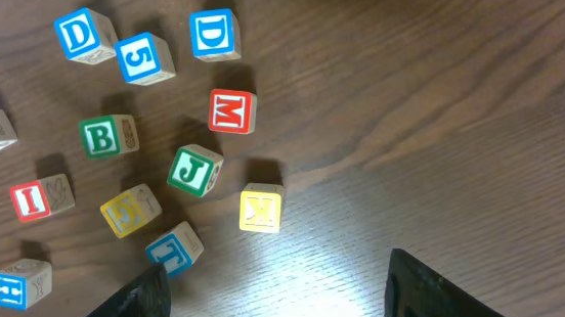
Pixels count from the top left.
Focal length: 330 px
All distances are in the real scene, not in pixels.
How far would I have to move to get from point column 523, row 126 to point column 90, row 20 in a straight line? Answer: 333 mm
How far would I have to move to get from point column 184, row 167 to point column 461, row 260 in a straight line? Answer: 233 mm
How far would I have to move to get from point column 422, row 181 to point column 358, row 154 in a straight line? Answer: 54 mm
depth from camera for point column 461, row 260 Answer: 273 mm
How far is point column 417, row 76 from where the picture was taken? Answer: 257 mm
